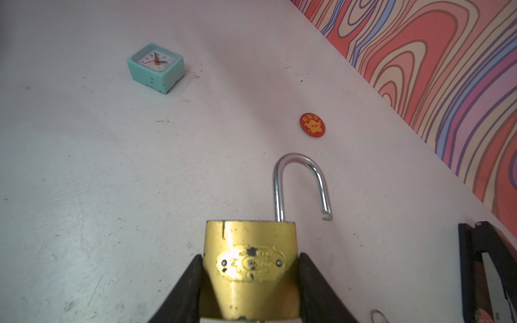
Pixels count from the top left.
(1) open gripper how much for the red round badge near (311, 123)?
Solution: Roughly 4.9 centimetres.
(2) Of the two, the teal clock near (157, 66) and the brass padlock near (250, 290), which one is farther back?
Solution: The teal clock is further.
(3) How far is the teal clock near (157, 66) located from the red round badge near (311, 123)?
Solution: Estimated: 26.3 centimetres.
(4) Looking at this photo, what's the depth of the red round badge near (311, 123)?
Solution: The camera is 32.1 centimetres from the red round badge near (311, 123).
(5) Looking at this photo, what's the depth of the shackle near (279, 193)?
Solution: Estimated at 11.1 centimetres.
